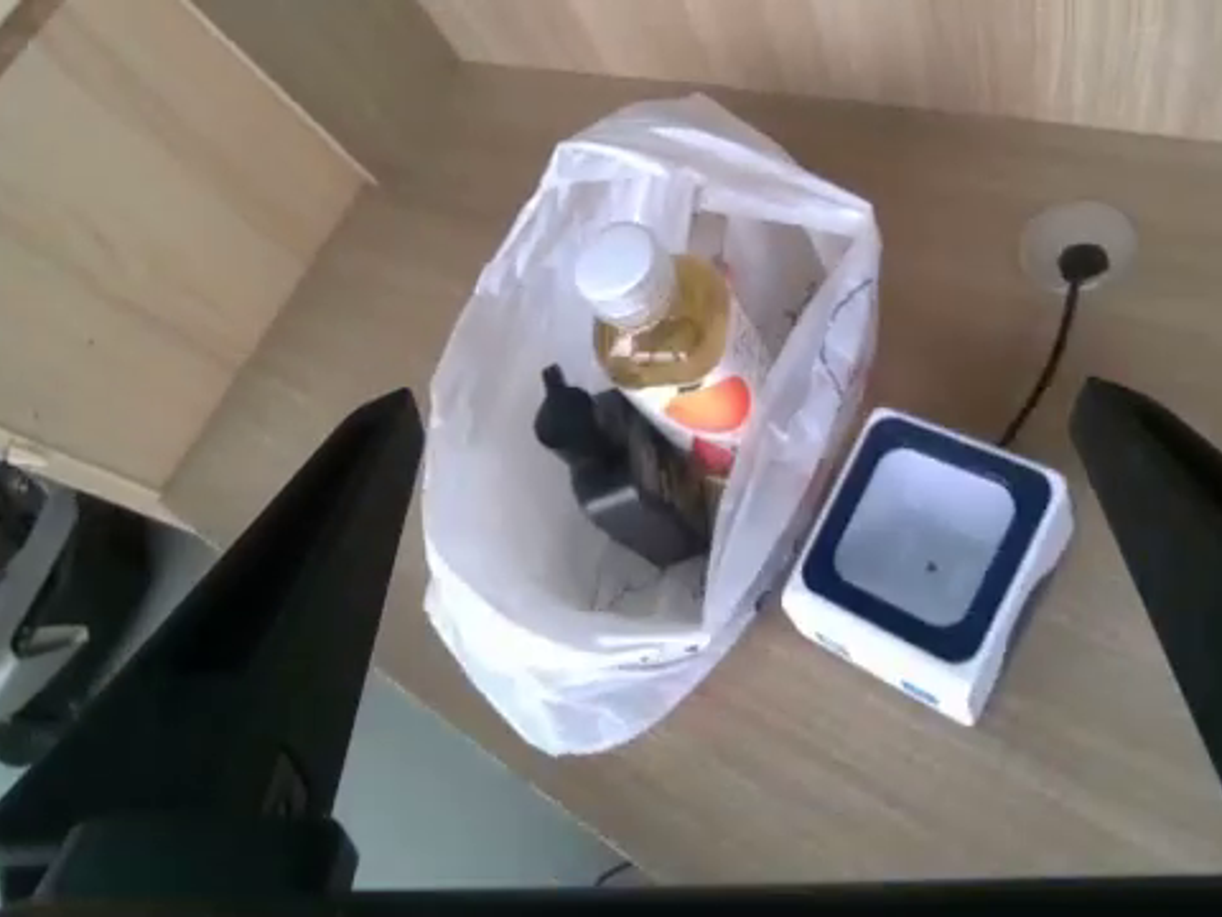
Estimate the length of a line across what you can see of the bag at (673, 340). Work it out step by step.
Actual size ≈ 32.5 cm
Endpoints: (492, 704), (772, 144)
Size in the image = √((772 - 492)² + (704 - 144)²) = 626 px
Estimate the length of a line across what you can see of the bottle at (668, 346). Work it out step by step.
Actual size ≈ 6.8 cm
Endpoints: (623, 392), (729, 286)
Size in the image = √((729 - 623)² + (392 - 286)²) = 150 px
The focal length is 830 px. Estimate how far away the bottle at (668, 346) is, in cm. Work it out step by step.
Distance = focal length × actual size / size in the image = 830 × 6.8 / 150 = 37.6 cm
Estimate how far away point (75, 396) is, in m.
0.61
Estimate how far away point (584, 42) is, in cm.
62.9
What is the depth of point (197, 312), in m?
0.66
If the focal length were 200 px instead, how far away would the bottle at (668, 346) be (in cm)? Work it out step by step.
Distance = focal length × actual size / size in the image = 200 × 6.8 / 150 = 9.1 cm
